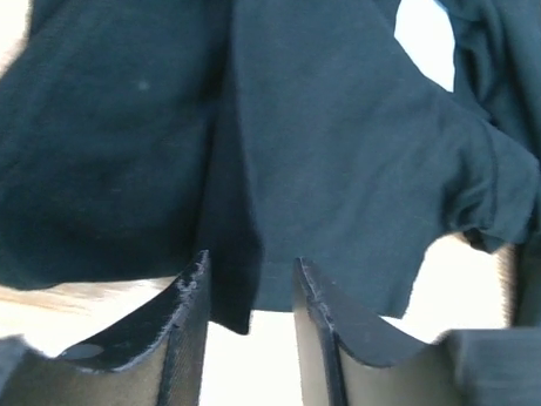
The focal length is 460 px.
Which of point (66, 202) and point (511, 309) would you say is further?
point (511, 309)

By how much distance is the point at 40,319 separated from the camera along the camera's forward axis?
0.469ft

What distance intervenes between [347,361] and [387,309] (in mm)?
179

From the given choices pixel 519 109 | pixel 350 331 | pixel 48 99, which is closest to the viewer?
pixel 350 331

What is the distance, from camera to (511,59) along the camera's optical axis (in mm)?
262

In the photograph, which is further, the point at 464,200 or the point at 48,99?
the point at 464,200

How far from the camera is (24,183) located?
0.390ft

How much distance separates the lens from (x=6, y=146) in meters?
0.12

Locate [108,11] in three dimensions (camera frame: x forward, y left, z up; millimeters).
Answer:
(137, 48, 57)

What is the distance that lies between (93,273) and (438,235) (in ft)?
0.60

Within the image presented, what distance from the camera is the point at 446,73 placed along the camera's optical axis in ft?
0.88

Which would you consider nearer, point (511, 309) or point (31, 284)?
point (31, 284)

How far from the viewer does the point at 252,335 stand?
0.639ft

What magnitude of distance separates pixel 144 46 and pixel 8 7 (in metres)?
0.04

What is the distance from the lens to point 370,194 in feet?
0.68

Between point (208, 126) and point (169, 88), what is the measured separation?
0.057ft

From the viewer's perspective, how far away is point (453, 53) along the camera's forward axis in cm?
26.9

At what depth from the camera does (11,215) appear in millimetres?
119

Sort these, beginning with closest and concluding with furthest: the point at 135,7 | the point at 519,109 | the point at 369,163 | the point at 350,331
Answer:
the point at 350,331 < the point at 135,7 < the point at 369,163 < the point at 519,109

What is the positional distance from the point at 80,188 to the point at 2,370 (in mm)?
99

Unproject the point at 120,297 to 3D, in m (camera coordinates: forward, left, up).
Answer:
(0.158, 0.052, -0.033)

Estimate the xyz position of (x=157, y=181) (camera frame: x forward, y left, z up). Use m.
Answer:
(0.143, 0.035, 0.007)

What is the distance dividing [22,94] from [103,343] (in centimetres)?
7.5
